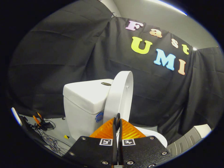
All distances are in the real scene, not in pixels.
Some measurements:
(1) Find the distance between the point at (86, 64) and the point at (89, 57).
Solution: 14.0 cm
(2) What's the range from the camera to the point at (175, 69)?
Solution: 86.6 cm
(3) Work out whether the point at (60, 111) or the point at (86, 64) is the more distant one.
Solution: The point at (86, 64)
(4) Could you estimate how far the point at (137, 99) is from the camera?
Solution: 96.9 cm
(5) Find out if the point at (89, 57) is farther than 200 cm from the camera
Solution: No
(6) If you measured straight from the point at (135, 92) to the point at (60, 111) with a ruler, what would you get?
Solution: 100.2 cm
